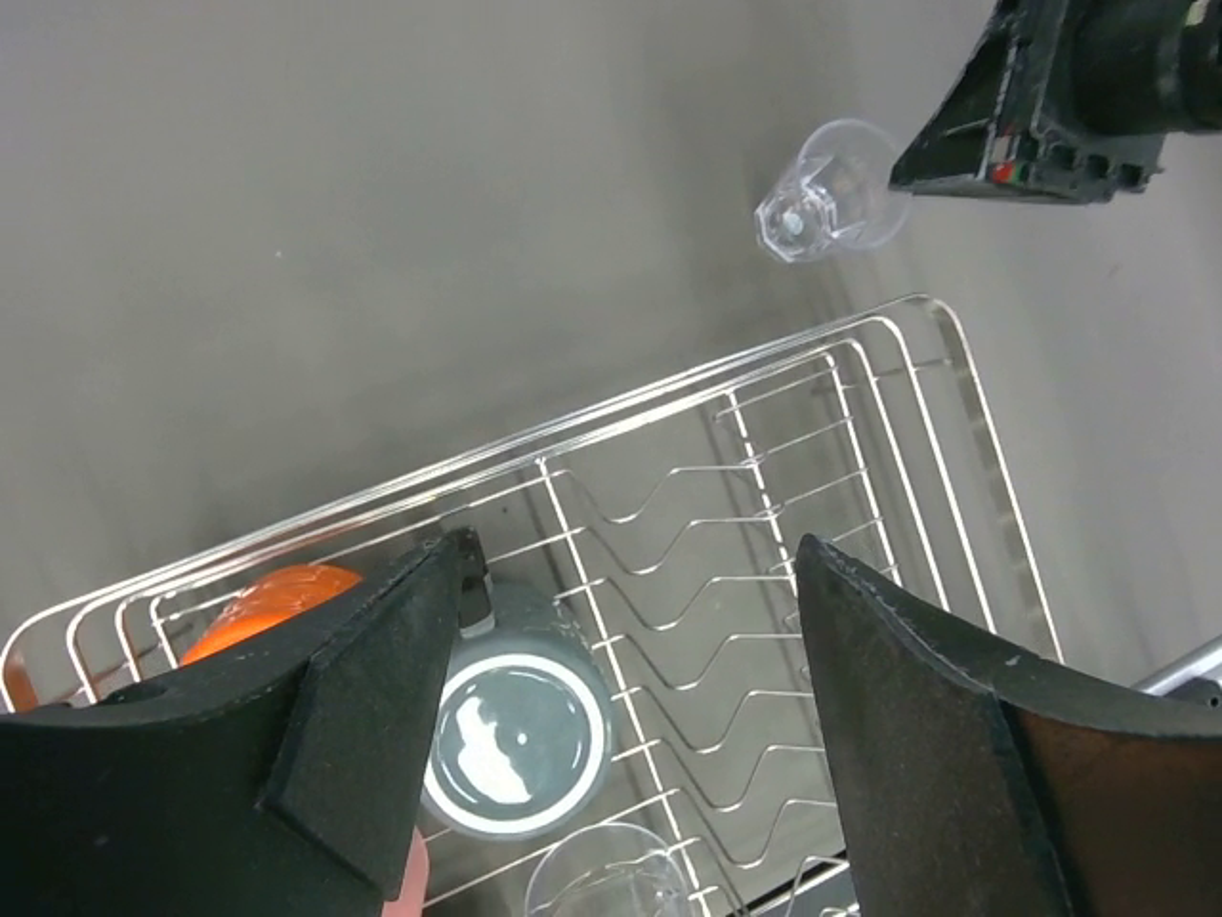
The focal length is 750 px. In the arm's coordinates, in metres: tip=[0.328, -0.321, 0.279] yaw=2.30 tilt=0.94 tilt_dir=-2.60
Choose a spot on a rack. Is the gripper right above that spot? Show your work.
Rack: pixel (659, 505)
Spot straight below the gripper: (511, 517)
Gap right in the picture: about 0.081 m
Gap up in the picture: about 0.007 m
Picture right, in the arm's axes = (cos(yaw), sin(yaw)) = (cos(2.30), sin(2.30)) = (-0.666, 0.746)
Picture up, in the arm's axes = (-sin(yaw), cos(yaw)) = (-0.746, -0.666)
Move = gap right * picture right + gap up * picture up = 0.081 * (-0.666, 0.746) + 0.007 * (-0.746, -0.666) = (-0.059, 0.056) m
Target = tip + move = (0.328, -0.321) + (-0.059, 0.056) = (0.269, -0.265) m
Length of the move = sqrt((-0.059)^2 + 0.056^2) = 0.081 m
Lined up (within 0.02 m)? 0.081 >= 0.02, so no
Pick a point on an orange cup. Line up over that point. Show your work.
Orange cup: pixel (291, 591)
Spot straight below the gripper: (511, 517)
Gap right in the picture: about -0.100 m
Gap up in the picture: about -0.029 m
Picture right, in the arm's axes = (cos(yaw), sin(yaw)) = (cos(2.30), sin(2.30)) = (-0.666, 0.746)
Picture up, in the arm's axes = (-sin(yaw), cos(yaw)) = (-0.746, -0.666)
Move = gap right * picture right + gap up * picture up = -0.100 * (-0.666, 0.746) + (-0.029) * (-0.746, -0.666) = (0.088, -0.055) m
Target = tip + move = (0.328, -0.321) + (0.088, -0.055) = (0.416, -0.376) m
Length of the move = sqrt(0.088^2 + (-0.055)^2) = 0.104 m
Lined up already (within 0.02 m)? 0.104 >= 0.02, so no
